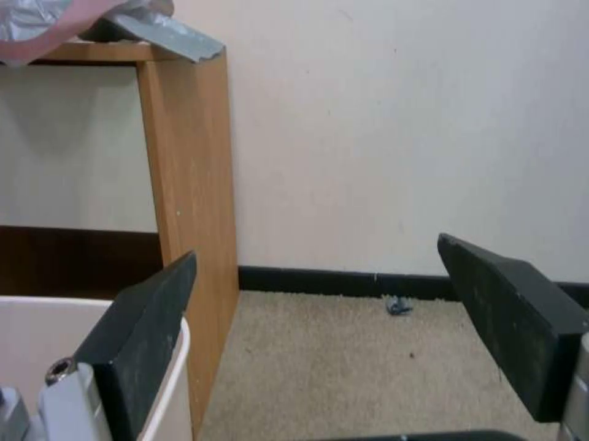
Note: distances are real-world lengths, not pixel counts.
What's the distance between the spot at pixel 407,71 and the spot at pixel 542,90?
About 292 millimetres
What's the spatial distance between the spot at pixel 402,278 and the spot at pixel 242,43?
About 584 millimetres
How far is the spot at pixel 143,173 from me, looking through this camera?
About 360 millimetres
